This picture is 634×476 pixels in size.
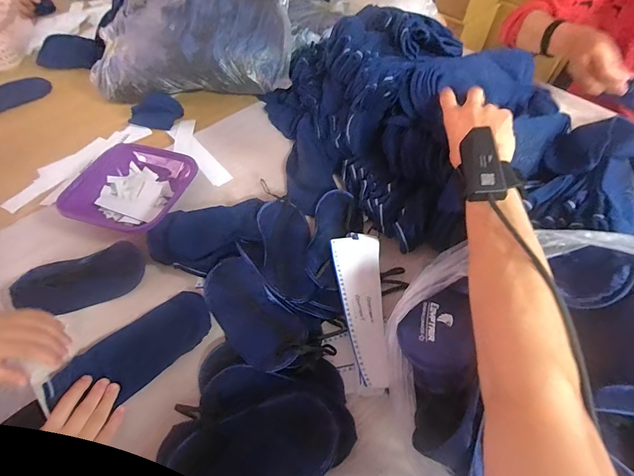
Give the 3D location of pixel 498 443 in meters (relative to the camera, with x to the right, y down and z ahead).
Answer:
(0.118, 0.134, 0.229)

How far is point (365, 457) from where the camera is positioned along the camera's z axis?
40.2 centimetres

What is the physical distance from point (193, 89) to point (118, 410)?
2.093 ft

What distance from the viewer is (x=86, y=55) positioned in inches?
36.62

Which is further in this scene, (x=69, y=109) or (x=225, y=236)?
(x=69, y=109)

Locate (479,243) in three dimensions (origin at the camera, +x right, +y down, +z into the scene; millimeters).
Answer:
(152, 5, 329)

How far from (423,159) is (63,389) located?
1.860ft

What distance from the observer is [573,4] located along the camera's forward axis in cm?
85.9

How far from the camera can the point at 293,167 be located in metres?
0.671

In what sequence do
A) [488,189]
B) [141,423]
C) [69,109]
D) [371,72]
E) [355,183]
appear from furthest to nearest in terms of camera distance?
1. [69,109]
2. [355,183]
3. [371,72]
4. [141,423]
5. [488,189]

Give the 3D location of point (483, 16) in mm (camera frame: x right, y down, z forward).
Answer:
(955, -1271, 2019)

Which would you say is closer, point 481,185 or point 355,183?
point 481,185

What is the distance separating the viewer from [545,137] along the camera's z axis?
500 mm

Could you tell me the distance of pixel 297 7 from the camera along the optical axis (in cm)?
88.1

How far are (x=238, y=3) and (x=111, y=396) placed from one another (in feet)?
2.442

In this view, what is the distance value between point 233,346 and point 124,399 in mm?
144

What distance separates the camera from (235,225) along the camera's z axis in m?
0.555

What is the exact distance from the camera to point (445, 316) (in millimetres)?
362

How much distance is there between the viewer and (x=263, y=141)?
0.727m

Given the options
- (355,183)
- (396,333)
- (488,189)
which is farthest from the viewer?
(355,183)

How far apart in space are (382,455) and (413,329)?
0.159m

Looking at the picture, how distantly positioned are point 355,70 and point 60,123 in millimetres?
772

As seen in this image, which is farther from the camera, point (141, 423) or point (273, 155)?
point (273, 155)
